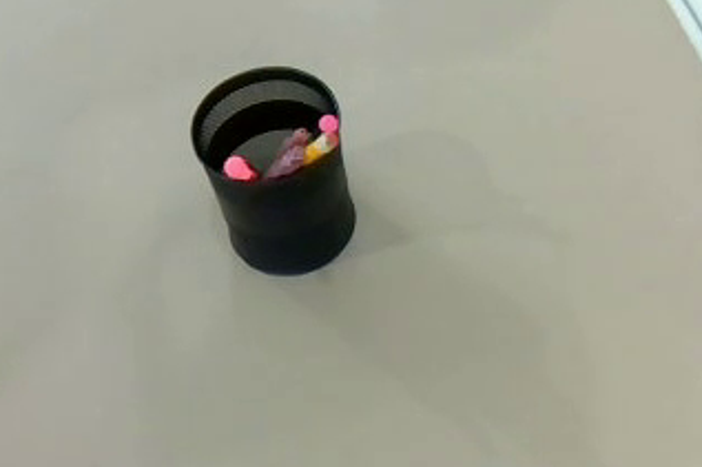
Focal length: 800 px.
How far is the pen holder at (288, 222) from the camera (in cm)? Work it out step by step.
Actual size ≈ 12.5 cm
Opposite edges: (245, 73), (320, 266)
Apparent size = sqrt((320 - 245)^2 + (266 - 73)^2) = 207 px
Distance = focal length * actual size / apparent size = 800 * 12.5 / 207 = 48.3 cm
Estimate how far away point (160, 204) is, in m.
0.541
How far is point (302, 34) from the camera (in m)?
0.579
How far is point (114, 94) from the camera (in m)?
0.594
